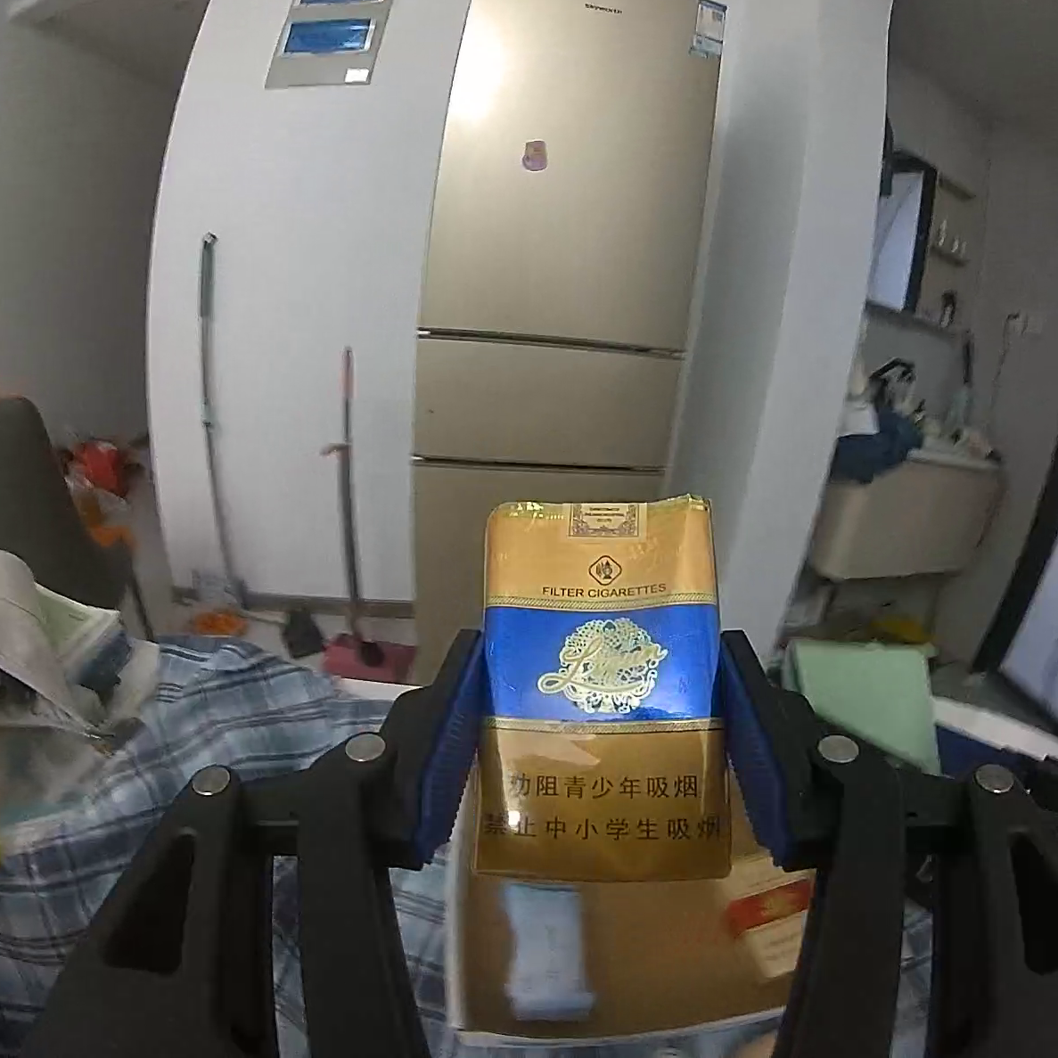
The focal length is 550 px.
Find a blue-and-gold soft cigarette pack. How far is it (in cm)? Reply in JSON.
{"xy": [603, 742], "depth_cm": 10.6}
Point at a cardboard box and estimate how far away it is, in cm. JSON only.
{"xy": [668, 967], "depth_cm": 22.1}
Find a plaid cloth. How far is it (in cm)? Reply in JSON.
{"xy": [257, 717], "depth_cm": 32.1}
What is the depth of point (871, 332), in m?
1.679
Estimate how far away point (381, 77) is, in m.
1.072
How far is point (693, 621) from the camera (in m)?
0.116
